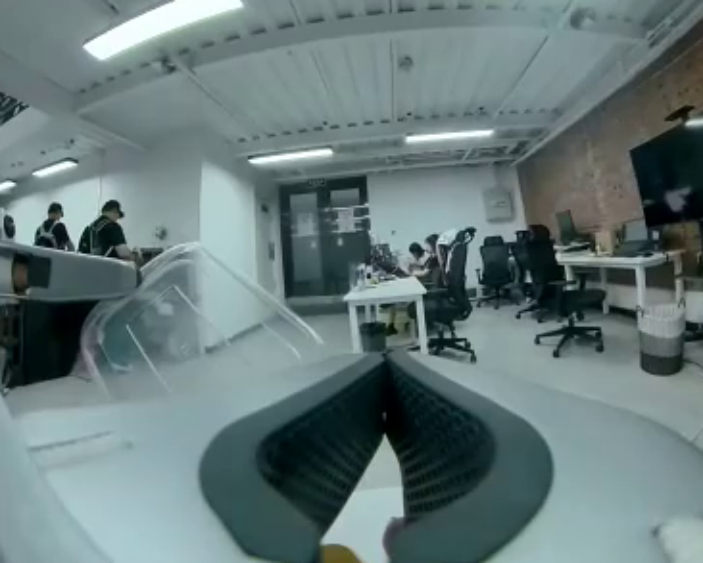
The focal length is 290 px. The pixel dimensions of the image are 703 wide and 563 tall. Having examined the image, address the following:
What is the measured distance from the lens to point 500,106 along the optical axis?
12.156 feet

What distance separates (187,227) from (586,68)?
19.886 ft

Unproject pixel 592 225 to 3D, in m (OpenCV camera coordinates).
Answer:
(3.714, -0.710, 3.627)

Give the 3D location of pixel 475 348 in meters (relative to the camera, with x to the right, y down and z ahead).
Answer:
(1.386, 0.805, 3.215)

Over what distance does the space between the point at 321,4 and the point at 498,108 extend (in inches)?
135.99

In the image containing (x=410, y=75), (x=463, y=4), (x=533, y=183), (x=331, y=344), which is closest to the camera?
(x=463, y=4)

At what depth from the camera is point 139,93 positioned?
2722 mm

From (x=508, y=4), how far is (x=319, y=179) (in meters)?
4.879

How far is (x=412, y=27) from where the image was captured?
186.0 cm

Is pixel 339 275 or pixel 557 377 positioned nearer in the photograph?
pixel 557 377

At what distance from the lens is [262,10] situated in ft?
5.888

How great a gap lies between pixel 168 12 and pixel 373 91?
2.745 m

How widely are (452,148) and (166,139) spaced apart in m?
5.109

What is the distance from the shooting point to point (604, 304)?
337.9cm

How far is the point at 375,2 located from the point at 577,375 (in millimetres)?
3563

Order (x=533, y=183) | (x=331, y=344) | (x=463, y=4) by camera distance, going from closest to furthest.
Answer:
(x=463, y=4)
(x=331, y=344)
(x=533, y=183)

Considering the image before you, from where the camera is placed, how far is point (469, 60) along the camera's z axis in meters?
2.645

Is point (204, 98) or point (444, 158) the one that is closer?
point (204, 98)

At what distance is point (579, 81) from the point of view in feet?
9.509

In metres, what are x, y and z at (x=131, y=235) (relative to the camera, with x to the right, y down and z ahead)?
(-3.457, -0.574, 4.095)

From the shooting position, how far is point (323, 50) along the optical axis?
246.5 centimetres

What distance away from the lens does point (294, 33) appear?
79.01 inches

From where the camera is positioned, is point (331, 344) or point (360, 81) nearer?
point (360, 81)
